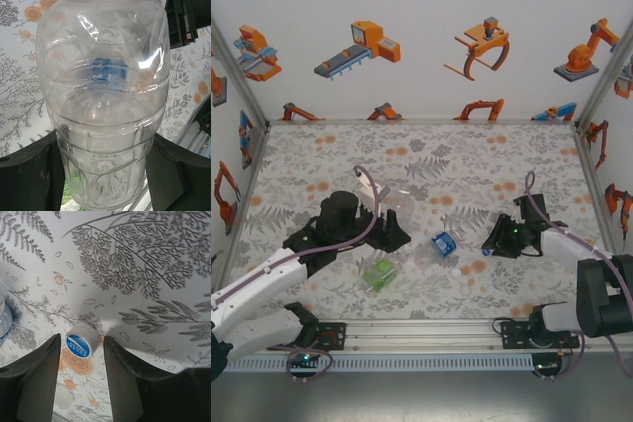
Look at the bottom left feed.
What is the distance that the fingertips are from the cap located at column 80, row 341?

0.4 cm.

